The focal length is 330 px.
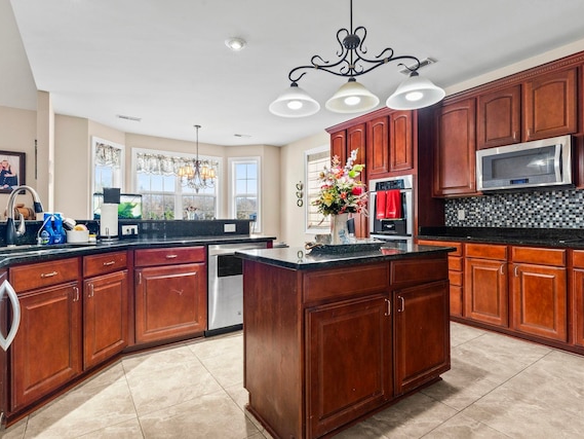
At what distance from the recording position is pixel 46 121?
4.16 m

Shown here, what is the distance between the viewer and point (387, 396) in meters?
1.85

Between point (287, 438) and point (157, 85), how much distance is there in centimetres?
387

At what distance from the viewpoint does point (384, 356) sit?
71.9 inches

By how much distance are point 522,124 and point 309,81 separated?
222 cm

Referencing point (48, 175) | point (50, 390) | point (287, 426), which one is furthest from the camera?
point (48, 175)

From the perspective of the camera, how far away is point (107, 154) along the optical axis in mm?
5617

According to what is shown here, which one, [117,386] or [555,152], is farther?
[555,152]

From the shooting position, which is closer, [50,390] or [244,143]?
[50,390]

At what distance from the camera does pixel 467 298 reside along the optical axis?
337 centimetres

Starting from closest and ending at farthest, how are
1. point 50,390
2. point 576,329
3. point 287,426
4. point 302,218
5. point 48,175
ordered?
point 287,426 < point 50,390 < point 576,329 < point 48,175 < point 302,218

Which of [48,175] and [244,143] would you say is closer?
[48,175]

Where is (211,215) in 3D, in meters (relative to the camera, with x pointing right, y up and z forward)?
(-1.71, 0.09, 7.04)

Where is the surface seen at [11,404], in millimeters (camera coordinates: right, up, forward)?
(-1556, -1027, 1850)

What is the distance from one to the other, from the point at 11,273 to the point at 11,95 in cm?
397

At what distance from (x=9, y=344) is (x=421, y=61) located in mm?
3842

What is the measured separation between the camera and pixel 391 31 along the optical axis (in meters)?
2.71

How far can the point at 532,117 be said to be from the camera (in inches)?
120

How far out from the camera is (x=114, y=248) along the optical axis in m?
2.61

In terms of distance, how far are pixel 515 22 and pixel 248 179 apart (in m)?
5.37

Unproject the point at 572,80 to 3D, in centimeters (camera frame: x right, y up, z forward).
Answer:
(244, 121, 280)

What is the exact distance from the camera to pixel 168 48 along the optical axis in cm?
306

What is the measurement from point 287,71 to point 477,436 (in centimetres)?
344
